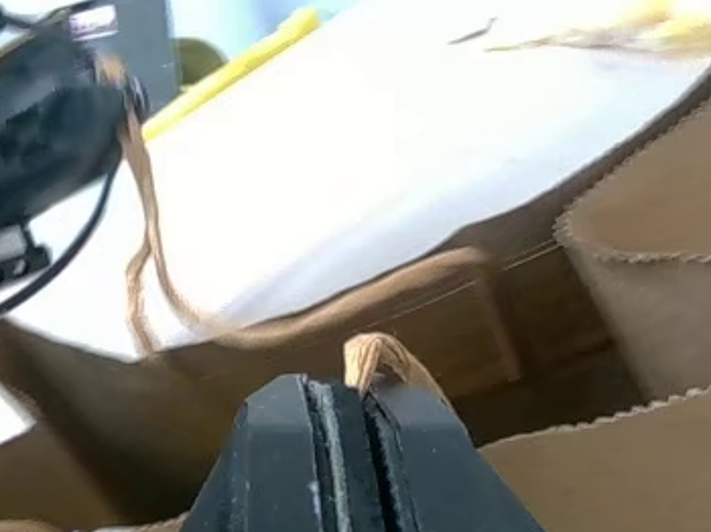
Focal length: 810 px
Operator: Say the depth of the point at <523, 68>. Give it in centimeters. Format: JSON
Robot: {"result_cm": 53.8}
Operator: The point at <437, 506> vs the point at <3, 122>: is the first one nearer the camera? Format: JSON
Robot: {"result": true}
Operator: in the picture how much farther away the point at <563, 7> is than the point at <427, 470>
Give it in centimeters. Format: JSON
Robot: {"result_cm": 50.8}
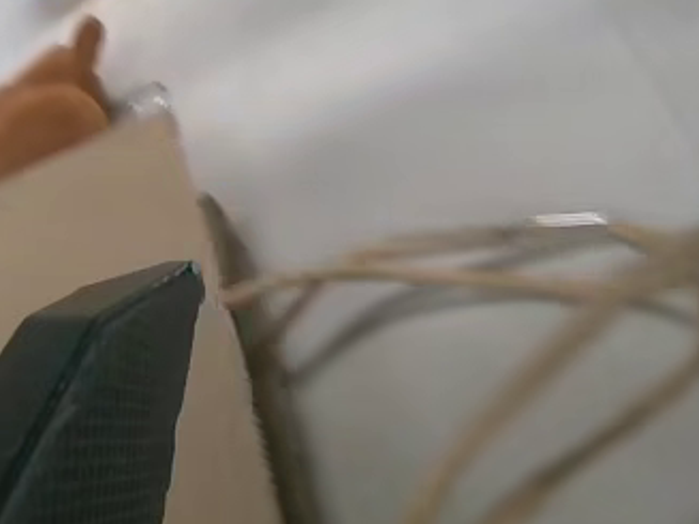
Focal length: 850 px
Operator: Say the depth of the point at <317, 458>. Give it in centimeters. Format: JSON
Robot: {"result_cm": 17.7}
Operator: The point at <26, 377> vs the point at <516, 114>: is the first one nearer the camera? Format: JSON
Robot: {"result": true}
